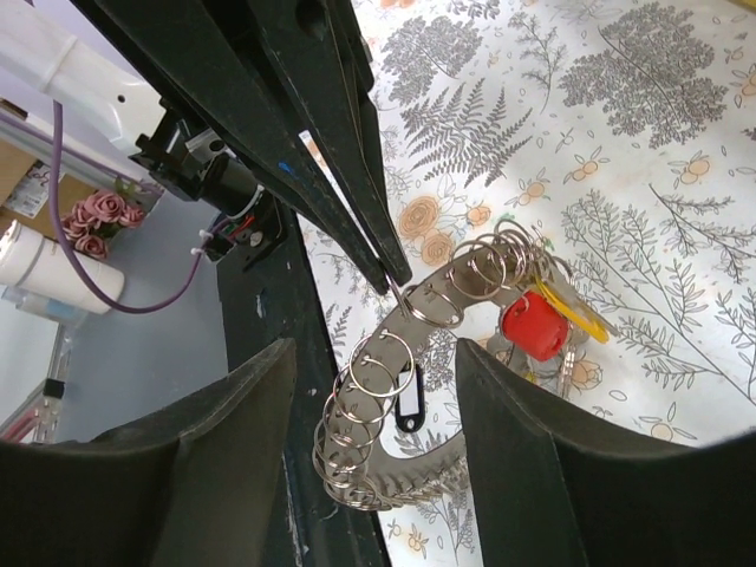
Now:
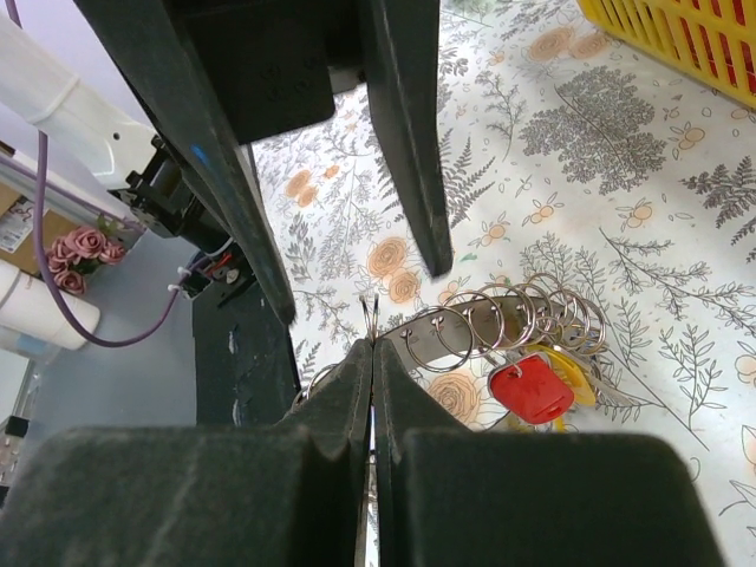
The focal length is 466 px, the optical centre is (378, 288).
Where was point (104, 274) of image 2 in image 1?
[125, 238]
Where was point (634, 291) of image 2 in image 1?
[689, 252]
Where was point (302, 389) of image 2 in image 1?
[335, 353]
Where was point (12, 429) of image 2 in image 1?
[49, 391]
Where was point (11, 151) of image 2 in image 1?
[23, 114]
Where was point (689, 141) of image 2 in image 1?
[753, 86]
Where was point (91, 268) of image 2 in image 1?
[112, 232]
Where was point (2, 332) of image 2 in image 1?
[31, 297]
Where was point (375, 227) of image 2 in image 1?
[403, 186]
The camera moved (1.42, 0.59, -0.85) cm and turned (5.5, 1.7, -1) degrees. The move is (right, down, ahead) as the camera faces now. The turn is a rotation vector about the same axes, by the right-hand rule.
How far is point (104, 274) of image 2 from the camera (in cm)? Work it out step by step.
Match in image 1: (125, 238)
Lens distortion: small
With the camera's turn undone = (125, 238) rotated by (-5.5, -1.7, 1) degrees = (109, 278)
Parallax in x = 109 - 104 = 5 px, too small to triangulate
Depth by eye ≈ 83.2 cm
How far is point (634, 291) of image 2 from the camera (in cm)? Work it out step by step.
Match in image 1: (689, 252)
Lens distortion: small
With the camera's turn undone = (689, 252) rotated by (-5.5, -1.7, 1) degrees = (669, 302)
Parallax in x = 669 - 634 = 35 px
Pixels from centre = 669 - 378 = 291 px
Depth = (focal length · move right - pixels from centre · move ahead) / parallax = (466 · 1.42 - 291 · (-0.85)) / 35 = (661.72 - (-247.35)) / 35 = 909.07 / 35 = 26.0 cm
